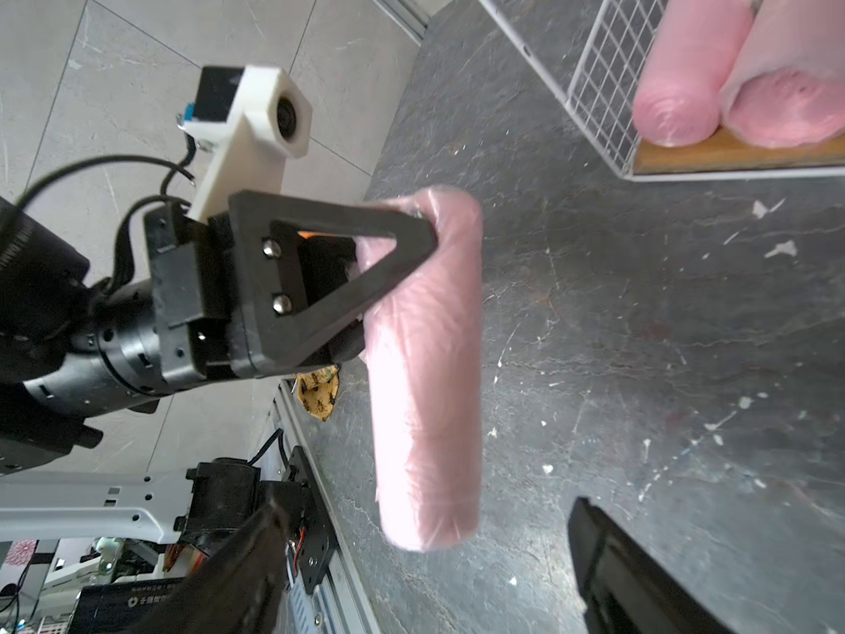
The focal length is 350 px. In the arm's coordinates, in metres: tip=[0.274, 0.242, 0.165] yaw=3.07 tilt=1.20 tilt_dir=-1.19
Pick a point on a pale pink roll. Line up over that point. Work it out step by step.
Pale pink roll: pixel (705, 27)
Going straight down, the gripper lands at: (656, 532)
Offset right in the picture ≈ 0.106 m
Offset up in the picture ≈ 0.201 m
Picture right, in the arm's axes = (cos(yaw), sin(yaw)) = (cos(3.07), sin(3.07)) = (-0.997, 0.072)
Picture up, in the arm's axes = (-sin(yaw), cos(yaw)) = (-0.072, -0.997)
Move = offset right × picture right + offset up × picture up = 0.106 × (-0.997, 0.072) + 0.201 × (-0.072, -0.997) = (-0.120, -0.193) m
Target = tip + move = (0.274, 0.242) + (-0.120, -0.193) = (0.154, 0.049) m
Distance to move = √((-0.120)² + (-0.193)²) = 0.227 m
Lined up to begin with (within 0.02 m)? 0.227 ≥ 0.02, so no
